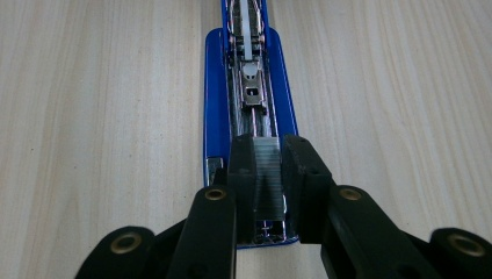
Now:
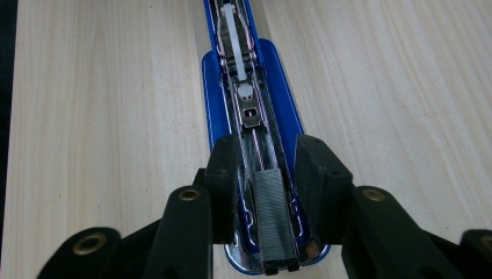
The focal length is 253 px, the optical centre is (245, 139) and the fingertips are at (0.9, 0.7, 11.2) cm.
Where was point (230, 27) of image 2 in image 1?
[242, 7]
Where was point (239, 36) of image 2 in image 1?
[250, 18]
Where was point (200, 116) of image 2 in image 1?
[196, 91]
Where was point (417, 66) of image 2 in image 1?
[401, 79]
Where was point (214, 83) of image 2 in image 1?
[216, 60]
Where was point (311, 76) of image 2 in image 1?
[308, 71]
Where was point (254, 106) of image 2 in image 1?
[257, 86]
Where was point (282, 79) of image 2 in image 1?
[282, 69]
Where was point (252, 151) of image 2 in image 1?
[248, 128]
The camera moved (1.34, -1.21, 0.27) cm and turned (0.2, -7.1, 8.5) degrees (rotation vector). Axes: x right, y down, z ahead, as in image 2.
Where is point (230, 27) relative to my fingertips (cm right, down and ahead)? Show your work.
Same point in image 1: (242, 7)
Lens distortion: small
Without the rotation = (242, 7) rotated by (-0.2, 7.1, -8.5) degrees = (254, 8)
Shift in x = 254 - 230 = 24 px
Pixels from centre = 254 - 245 = 9 px
Depth = (focal length × move right - pixels from centre × move ahead) / shift = (253 × 1.34 - 9 × 0.27) / 24 = (339.02 - 2.43) / 24 = 336.59 / 24 = 14.0 cm
Right of the camera = (x - centre x) × depth / focal length = (230 - 245) × 14.0 / 253 = -0.8 cm
Down from the camera = (y - centre y) × depth / focal length = (27 - 139) × 14.0 / 253 = -6.2 cm
From the fingertips = (right, down, depth) - fingertips = (-0.8, -6.2, 14.0) - (0.9, 0.7, 11.2) = (-1.7, -6.9, 2.8) cm
Would closing now pinch that exact spot? no
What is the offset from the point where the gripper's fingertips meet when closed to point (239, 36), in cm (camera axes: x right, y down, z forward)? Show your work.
Same point in image 1: (250, 18)
Lens distortion: small
Without the rotation = (250, 18) rotated by (-0.2, 7.1, -8.5) degrees = (263, 17)
Shift in x = 263 - 239 = 24 px
Pixels from centre = 263 - 245 = 18 px
Depth = (focal length × move right - pixels from centre × move ahead) / shift = (253 × 1.34 - 18 × 0.27) / 24 = (339.02 - 4.86) / 24 = 334.16 / 24 = 13.9 cm
Right of the camera = (x - centre x) × depth / focal length = (239 - 245) × 13.9 / 253 = -0.3 cm
Down from the camera = (y - centre y) × depth / focal length = (36 - 139) × 13.9 / 253 = -5.7 cm
From the fingertips = (right, down, depth) - fingertips = (-0.3, -5.7, 13.9) - (0.9, 0.7, 11.2) = (-1.2, -6.4, 2.7) cm
Would closing now pinch that exact spot? no
